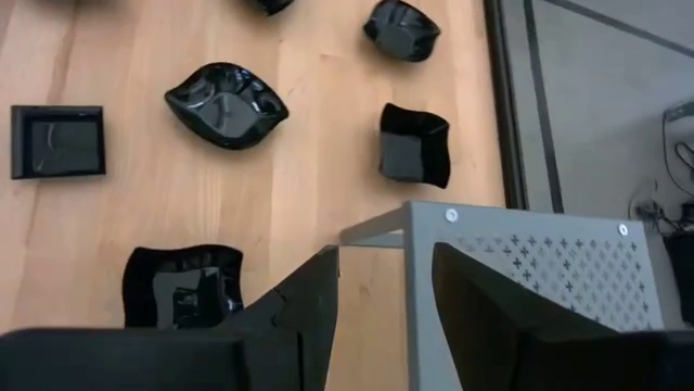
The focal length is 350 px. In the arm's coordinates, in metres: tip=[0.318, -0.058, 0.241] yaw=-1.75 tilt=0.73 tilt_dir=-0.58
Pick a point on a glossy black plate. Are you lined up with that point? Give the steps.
Glossy black plate: pixel (415, 159)
Where the gripper would land, going straight down: (274, 291)
Gap right in the image ≈ 0.145 m
Gap up in the image ≈ 0.145 m
Image right, in the arm's axes = (cos(yaw), sin(yaw)) = (cos(-1.75), sin(-1.75)) = (-0.178, -0.984)
Image up, in the arm's axes = (-sin(yaw), cos(yaw)) = (0.984, -0.178)
Move = gap right · image right + gap up · image up = 0.145 · (-0.178, -0.984) + 0.145 · (0.984, -0.178) = (0.117, -0.168) m
Target = tip + move = (0.318, -0.058) + (0.117, -0.168) = (0.435, -0.226) m
Length of the move = √(0.117² + (-0.168)²) = 0.205 m
Lined up (within 0.02 m)? 0.205 ≥ 0.02, so no
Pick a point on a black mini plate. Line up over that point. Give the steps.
Black mini plate: pixel (228, 106)
Where the gripper would land, going straight down: (274, 291)
Gap right in the image ≈ -0.059 m
Gap up in the image ≈ 0.167 m
Image right, in the arm's axes = (cos(yaw), sin(yaw)) = (cos(-1.75), sin(-1.75)) = (-0.178, -0.984)
Image up, in the arm's axes = (-sin(yaw), cos(yaw)) = (0.984, -0.178)
Move = gap right · image right + gap up · image up = -0.059 · (-0.178, -0.984) + 0.167 · (0.984, -0.178) = (0.175, 0.028) m
Target = tip + move = (0.318, -0.058) + (0.175, 0.028) = (0.493, -0.030) m
Length of the move = √(0.175² + 0.028²) = 0.177 m
Lined up already (within 0.02 m)? 0.177 ≥ 0.02, so no
